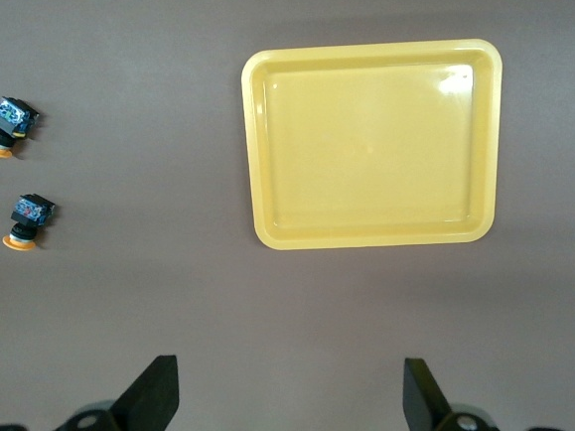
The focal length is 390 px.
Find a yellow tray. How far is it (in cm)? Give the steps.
Pixel: (373, 139)
Edge pixels: (248, 151), (496, 139)
Span in pixels = sqrt((496 - 248)^2 + (151 - 139)^2) = 248 px
Actual span ≈ 33.2 cm
Depth = focal length * actual span / span in pixels = 390 * 33.2 / 248 = 52.2 cm
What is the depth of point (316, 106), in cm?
52.5
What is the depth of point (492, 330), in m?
0.595
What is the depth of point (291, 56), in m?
0.488
